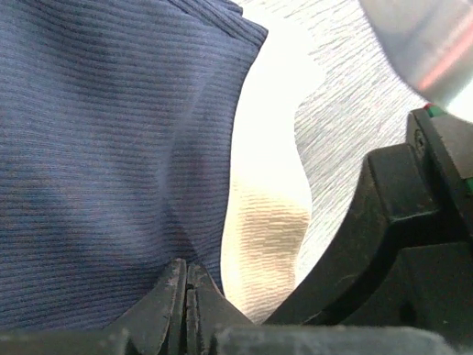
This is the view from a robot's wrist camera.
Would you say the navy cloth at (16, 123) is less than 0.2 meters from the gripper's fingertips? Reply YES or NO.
YES
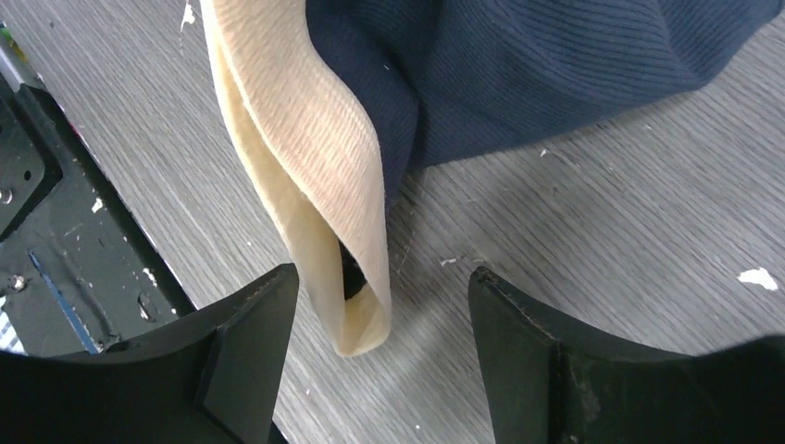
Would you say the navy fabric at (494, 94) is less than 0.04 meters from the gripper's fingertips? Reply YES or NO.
NO
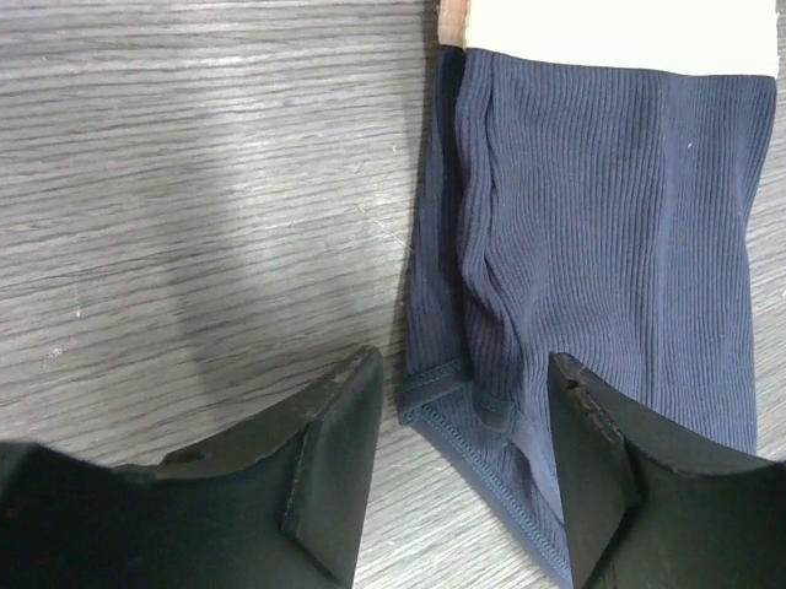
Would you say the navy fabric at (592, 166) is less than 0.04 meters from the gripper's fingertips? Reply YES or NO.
NO
